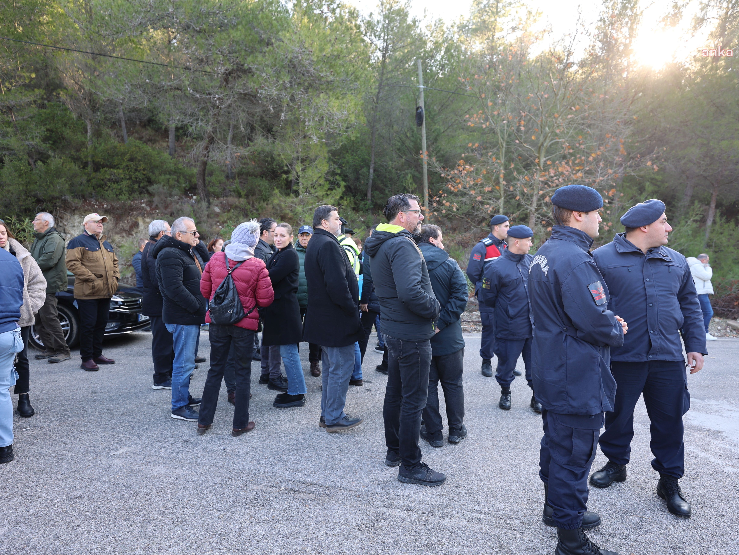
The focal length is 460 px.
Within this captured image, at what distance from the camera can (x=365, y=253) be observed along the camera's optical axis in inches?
169

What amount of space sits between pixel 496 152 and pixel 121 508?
1650cm

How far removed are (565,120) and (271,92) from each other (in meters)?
8.59

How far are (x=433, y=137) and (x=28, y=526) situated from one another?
16.1 meters

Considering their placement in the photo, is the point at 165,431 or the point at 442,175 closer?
the point at 165,431

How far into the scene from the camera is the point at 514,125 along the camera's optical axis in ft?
48.9

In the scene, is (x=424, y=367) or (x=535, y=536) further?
(x=424, y=367)

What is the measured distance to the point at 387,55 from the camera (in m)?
18.2

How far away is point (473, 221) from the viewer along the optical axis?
18.1 m

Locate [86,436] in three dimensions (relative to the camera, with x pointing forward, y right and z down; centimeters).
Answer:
(419, -261, 146)

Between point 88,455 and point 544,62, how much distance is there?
15.4 meters

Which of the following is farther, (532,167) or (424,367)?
(532,167)

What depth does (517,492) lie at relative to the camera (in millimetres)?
3313

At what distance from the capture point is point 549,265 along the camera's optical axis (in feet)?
8.81

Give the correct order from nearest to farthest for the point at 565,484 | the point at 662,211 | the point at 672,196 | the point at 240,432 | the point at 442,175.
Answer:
the point at 565,484, the point at 662,211, the point at 240,432, the point at 442,175, the point at 672,196

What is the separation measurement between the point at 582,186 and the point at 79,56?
17.3 m

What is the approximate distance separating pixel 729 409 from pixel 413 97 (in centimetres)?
1542

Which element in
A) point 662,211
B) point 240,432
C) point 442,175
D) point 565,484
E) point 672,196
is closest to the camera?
point 565,484

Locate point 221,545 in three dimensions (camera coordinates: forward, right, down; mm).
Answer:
(2695, -871, 1573)

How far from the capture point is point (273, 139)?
15521 millimetres

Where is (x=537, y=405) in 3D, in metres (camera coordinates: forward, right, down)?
(4.91, 1.78, 1.35)

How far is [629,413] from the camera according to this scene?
329cm

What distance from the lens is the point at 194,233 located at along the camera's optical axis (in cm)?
493
